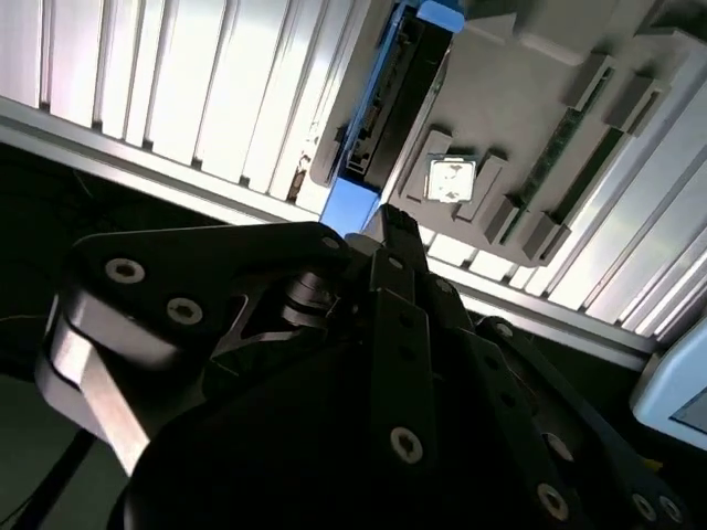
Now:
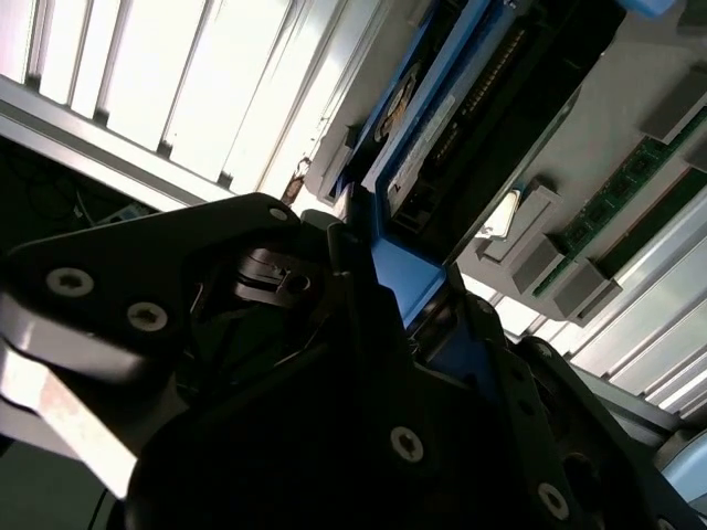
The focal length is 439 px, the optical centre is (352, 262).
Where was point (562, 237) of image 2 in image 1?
[518, 195]
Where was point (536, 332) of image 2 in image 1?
[512, 279]
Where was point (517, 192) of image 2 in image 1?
[473, 163]
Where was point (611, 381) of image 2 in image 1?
[588, 313]
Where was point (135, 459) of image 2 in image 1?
on the gripper
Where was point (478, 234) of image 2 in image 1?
[448, 200]
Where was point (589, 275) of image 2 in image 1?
[544, 223]
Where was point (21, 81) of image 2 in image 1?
[89, 125]
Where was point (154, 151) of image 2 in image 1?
[188, 165]
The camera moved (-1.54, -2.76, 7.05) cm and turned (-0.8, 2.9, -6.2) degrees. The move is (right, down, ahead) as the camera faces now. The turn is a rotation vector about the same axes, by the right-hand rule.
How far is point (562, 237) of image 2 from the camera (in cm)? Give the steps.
Same point in image 1: (518, 195)
Lens distortion: small
With the camera's turn undone = (518, 195) rotated by (0.8, -2.9, 6.2) degrees = (500, 207)
Parallax in x = 500 - 562 = -62 px
Pixels from centre = 500 - 352 = 148 px
Depth = (focal length × move right - pixels from centre × move ahead) / parallax = (439 × (-1.54) - 148 × 7.05) / (-62) = (-676.06 - 1043.4) / (-62) = -1719.46 / (-62) = 27.7 cm
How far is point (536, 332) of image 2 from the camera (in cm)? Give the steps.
Same point in image 1: (512, 279)
Lens distortion: small
With the camera's turn undone = (512, 279) rotated by (0.8, -2.9, 6.2) degrees = (485, 288)
Parallax in x = 485 - 536 = -51 px
Pixels from centre = 485 - 352 = 133 px
Depth = (focal length × move right - pixels from centre × move ahead) / parallax = (439 × (-1.54) - 133 × 7.05) / (-51) = (-676.06 - 937.65) / (-51) = -1613.71 / (-51) = 31.6 cm
